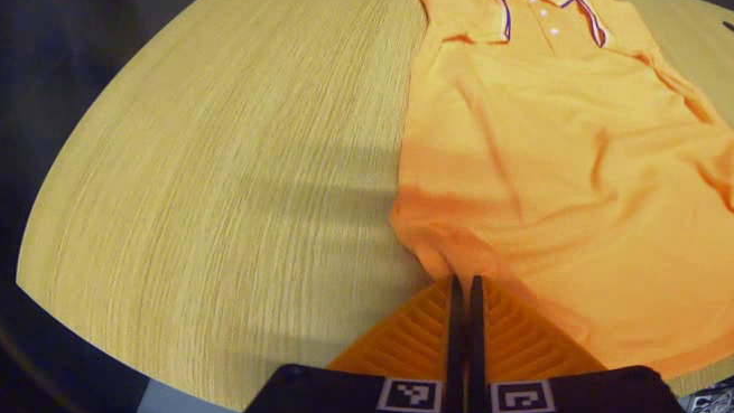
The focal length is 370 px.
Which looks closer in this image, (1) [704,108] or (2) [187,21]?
(1) [704,108]

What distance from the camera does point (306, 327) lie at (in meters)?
0.203

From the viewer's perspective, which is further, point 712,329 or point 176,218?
point 176,218

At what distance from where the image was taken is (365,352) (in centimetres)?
10.5

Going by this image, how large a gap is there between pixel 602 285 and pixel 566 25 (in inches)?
14.35

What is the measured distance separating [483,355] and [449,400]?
0.084 feet

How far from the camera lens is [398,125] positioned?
27.5 cm

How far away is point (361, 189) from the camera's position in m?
0.247

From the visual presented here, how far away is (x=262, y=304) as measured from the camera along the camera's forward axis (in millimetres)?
211

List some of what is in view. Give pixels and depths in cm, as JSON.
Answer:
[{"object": "orange polo shirt", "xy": [577, 174], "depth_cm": 22.7}, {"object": "wooden table", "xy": [230, 174], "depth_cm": 26.5}]

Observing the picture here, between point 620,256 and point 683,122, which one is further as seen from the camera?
point 683,122

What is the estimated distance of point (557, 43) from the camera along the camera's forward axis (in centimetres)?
31.5

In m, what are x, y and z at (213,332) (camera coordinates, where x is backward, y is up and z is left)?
(-0.203, -0.094, 0.103)

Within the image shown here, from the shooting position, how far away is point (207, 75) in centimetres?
33.5

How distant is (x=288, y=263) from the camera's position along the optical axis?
22.4cm

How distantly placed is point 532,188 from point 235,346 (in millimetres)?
229

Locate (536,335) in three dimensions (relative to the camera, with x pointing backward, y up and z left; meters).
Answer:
(-0.103, -0.051, -0.051)

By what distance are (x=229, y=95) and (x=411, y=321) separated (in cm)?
28.9
